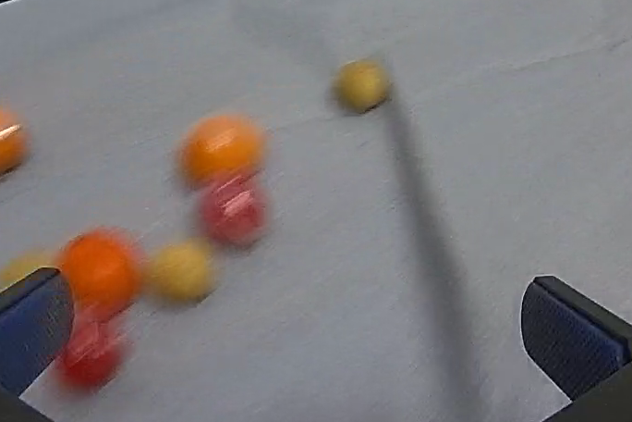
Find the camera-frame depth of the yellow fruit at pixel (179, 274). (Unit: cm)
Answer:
Approximately 28 cm
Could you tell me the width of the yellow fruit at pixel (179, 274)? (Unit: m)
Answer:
Approximately 0.03 m
